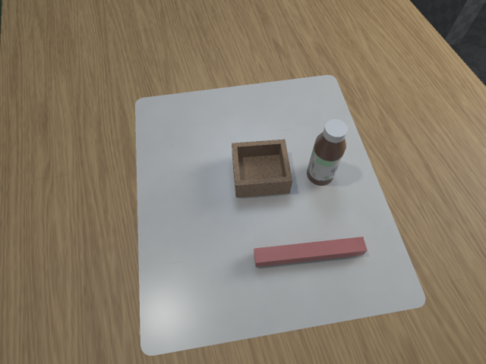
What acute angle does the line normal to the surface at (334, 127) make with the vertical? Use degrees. 0 deg.
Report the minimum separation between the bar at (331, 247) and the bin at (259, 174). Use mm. 89 mm.
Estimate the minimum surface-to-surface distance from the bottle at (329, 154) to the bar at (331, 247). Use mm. 97 mm.
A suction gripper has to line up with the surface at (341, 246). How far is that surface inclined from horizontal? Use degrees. 0 deg.
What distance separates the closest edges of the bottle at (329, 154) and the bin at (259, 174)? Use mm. 32 mm.
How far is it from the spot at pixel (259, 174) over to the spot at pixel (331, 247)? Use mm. 158 mm.
